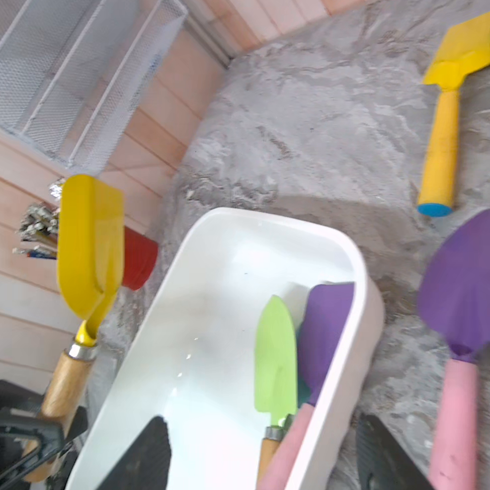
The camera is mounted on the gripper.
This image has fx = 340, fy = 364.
which direction should the robot hand go, and how much, to face the yellow-bladed wooden-handled shovel seen at (465,53) straight on right by 6.7 inches, up by 3.7 inches
